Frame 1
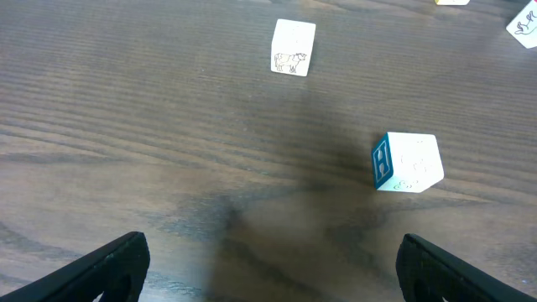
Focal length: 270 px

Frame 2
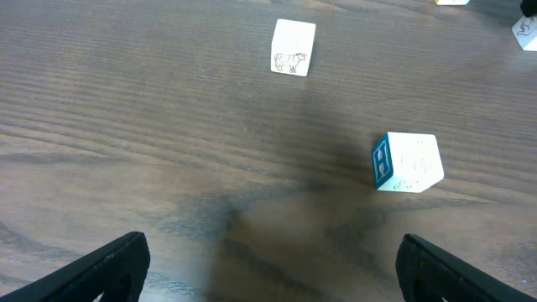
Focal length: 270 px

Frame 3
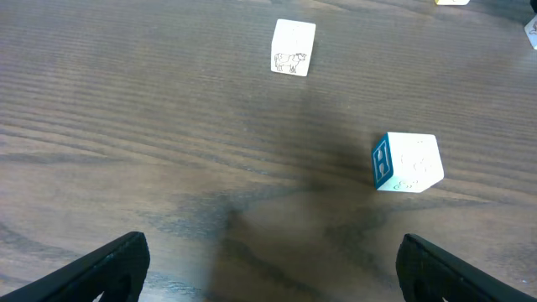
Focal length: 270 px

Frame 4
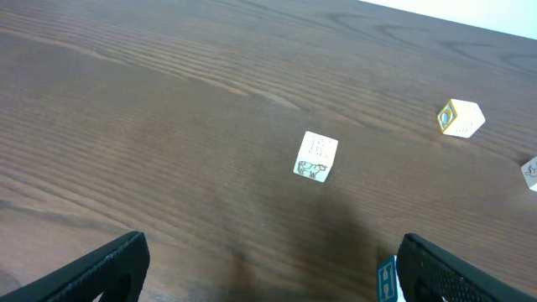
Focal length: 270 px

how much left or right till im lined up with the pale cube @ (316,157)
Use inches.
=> 1.6 inches right to line up with the pale cube @ (316,157).
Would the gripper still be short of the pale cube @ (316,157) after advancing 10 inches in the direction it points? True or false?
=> false
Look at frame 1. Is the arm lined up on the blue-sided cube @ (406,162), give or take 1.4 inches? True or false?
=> false
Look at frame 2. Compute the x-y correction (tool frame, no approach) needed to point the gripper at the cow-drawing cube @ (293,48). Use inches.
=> Needs 0.7 inches right and 2.1 inches up to point at the cow-drawing cube @ (293,48).
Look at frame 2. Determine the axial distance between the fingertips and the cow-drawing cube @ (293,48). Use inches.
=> Estimated 5.7 inches.
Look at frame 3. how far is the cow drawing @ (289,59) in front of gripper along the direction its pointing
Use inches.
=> About 5.8 inches.
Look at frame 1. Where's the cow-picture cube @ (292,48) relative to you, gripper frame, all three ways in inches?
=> Travel 0.7 inches right, 2.1 inches up and 5.8 inches forward.
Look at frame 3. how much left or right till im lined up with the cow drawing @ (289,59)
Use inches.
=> Best guess: 0.6 inches right.
